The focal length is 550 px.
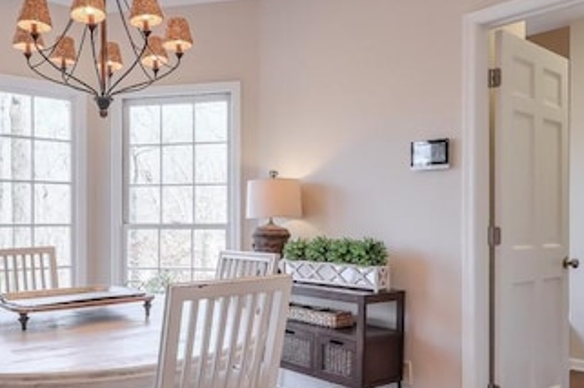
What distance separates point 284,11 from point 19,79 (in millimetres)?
1832

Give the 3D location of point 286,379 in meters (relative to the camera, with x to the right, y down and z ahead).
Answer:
(-0.05, 1.22, 3.58)

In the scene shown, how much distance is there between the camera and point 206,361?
4.79 ft

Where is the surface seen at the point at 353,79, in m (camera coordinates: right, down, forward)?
(0.33, -0.66, 3.33)

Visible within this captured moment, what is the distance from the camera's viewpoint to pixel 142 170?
3925 millimetres

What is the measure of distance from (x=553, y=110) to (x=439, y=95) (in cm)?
79

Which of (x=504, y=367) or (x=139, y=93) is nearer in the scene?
(x=504, y=367)

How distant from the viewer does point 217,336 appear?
1.47 meters

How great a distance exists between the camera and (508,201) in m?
2.94

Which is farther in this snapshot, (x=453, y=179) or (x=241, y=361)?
(x=453, y=179)

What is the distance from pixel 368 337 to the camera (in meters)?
2.82

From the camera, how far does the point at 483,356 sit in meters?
2.82

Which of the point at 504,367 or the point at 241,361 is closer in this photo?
the point at 241,361

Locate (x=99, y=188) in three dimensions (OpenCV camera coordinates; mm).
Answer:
(-1420, -41, 3853)

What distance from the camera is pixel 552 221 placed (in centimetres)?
327

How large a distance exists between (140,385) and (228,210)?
8.03 feet

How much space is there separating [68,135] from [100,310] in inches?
80.4

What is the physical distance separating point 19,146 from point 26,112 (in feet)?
0.82

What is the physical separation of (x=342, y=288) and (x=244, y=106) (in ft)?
5.04

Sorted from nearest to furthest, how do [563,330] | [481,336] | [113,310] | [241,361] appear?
[241,361] → [113,310] → [481,336] → [563,330]

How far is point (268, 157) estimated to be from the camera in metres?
3.78

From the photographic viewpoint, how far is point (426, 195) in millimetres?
2982

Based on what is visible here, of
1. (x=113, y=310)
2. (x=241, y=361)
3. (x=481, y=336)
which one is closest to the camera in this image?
(x=241, y=361)
